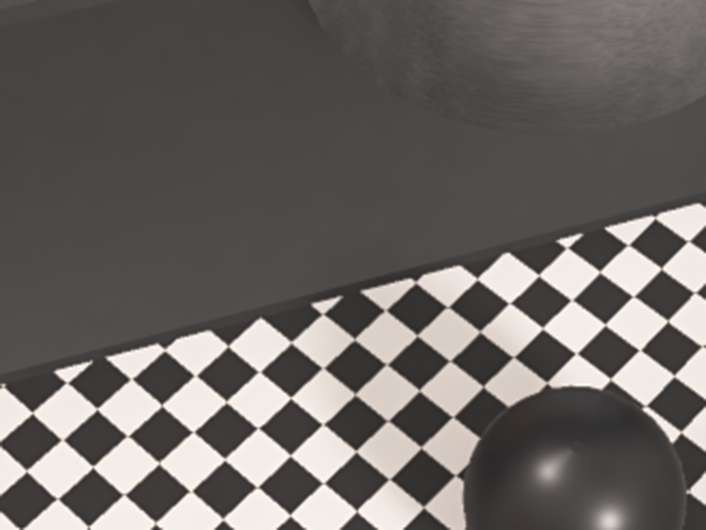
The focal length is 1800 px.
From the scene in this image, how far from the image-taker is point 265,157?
64.4 cm

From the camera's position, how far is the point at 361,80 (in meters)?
0.66

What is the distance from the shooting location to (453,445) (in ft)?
1.91

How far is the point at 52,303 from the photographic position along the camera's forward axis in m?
0.62

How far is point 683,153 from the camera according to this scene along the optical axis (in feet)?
2.07

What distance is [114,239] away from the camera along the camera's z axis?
630 mm

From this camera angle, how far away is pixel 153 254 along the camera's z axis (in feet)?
2.05
